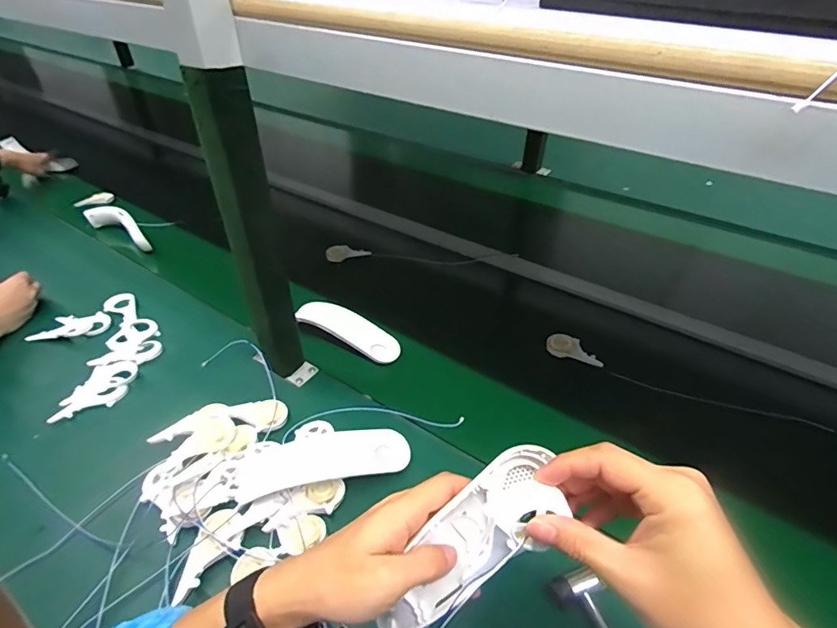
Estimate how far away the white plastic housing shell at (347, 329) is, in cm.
71.6
